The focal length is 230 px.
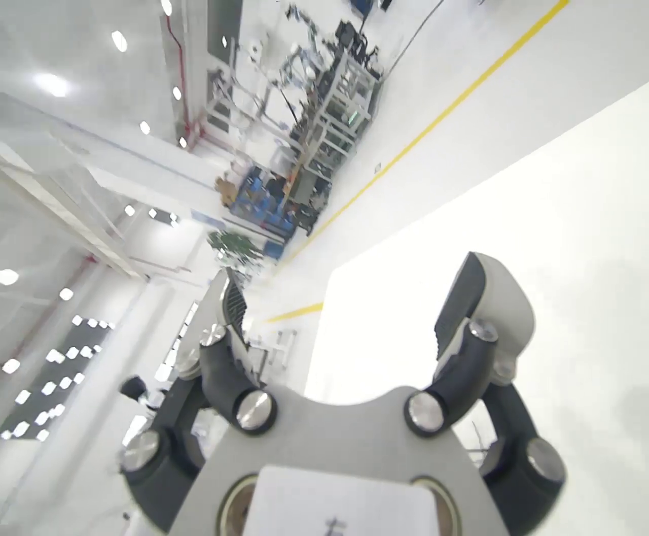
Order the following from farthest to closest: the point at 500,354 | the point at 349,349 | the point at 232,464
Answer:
1. the point at 349,349
2. the point at 500,354
3. the point at 232,464

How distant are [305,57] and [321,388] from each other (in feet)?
14.206

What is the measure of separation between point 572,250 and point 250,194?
5.234 m

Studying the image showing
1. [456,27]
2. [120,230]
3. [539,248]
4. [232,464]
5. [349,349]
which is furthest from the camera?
[120,230]

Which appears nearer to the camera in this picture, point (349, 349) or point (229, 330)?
point (229, 330)

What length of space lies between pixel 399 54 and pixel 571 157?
4.457 meters

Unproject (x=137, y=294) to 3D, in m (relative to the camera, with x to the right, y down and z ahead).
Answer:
(-5.555, 1.173, 6.092)

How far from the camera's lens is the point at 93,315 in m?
5.579

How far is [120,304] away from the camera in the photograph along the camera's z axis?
5888 mm

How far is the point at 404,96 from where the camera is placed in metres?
2.903

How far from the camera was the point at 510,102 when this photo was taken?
1402mm

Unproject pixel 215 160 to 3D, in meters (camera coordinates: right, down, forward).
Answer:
(-3.771, -2.643, 6.601)

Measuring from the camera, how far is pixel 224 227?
531.9 cm

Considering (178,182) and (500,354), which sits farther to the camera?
(178,182)

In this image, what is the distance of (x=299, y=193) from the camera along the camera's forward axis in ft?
14.698

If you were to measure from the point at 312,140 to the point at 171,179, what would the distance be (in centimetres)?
301.1

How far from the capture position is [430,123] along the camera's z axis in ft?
6.957

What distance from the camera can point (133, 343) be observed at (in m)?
5.474

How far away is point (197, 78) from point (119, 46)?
6.075 ft

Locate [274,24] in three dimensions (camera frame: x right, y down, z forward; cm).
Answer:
(-141.4, -459.3, 460.9)

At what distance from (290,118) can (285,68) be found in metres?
1.179

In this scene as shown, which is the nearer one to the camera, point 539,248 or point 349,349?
point 539,248

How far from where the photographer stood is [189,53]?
565.5cm
